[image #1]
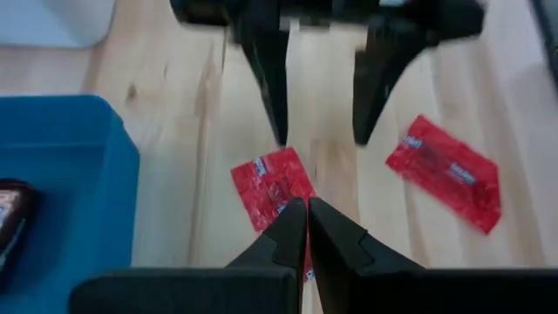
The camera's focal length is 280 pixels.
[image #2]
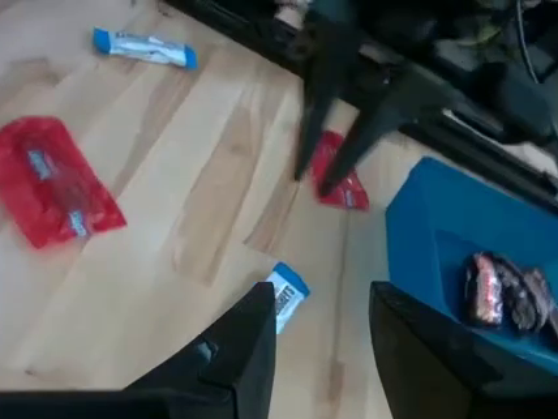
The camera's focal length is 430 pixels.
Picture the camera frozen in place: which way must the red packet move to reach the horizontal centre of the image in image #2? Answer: right
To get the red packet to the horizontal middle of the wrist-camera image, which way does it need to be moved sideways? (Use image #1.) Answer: left
